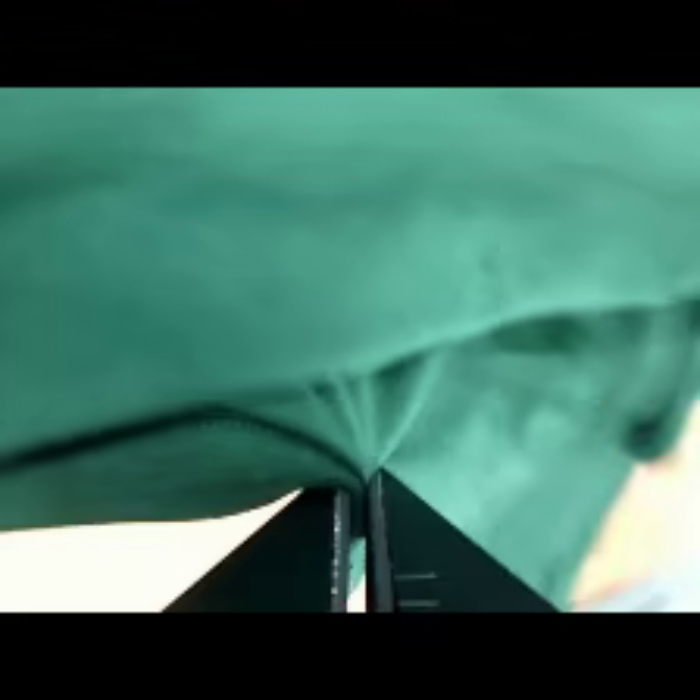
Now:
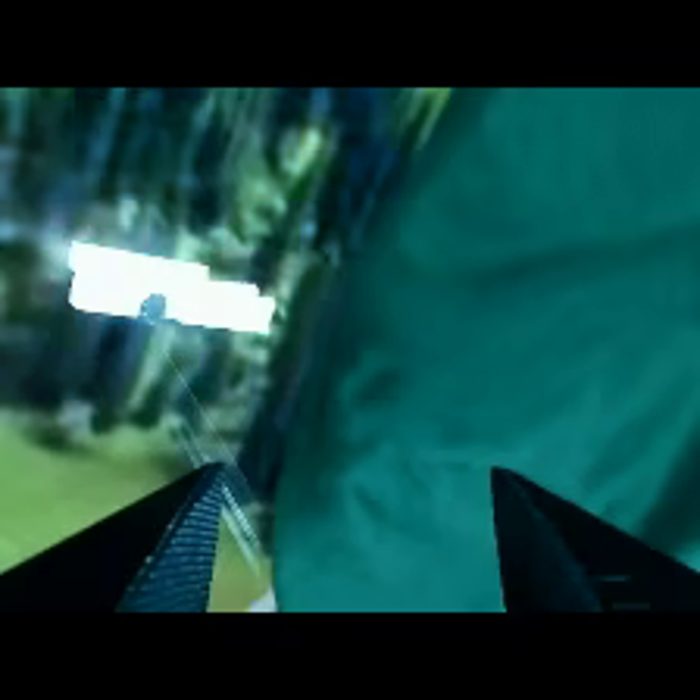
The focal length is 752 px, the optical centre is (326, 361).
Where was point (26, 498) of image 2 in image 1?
out of view
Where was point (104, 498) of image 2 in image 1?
out of view
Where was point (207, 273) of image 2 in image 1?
out of view
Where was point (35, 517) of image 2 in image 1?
out of view
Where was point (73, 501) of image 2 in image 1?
out of view
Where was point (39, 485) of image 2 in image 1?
out of view
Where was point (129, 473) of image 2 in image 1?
out of view
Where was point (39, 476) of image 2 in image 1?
out of view
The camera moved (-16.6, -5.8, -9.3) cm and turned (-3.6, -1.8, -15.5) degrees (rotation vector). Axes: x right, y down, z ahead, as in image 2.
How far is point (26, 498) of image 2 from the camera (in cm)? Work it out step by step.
Match in image 1: out of view, so can't triangulate
Estimated depth ≈ 15.6 cm
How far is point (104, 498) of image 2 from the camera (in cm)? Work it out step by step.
Match in image 1: out of view, so can't triangulate
Estimated depth ≈ 16.7 cm
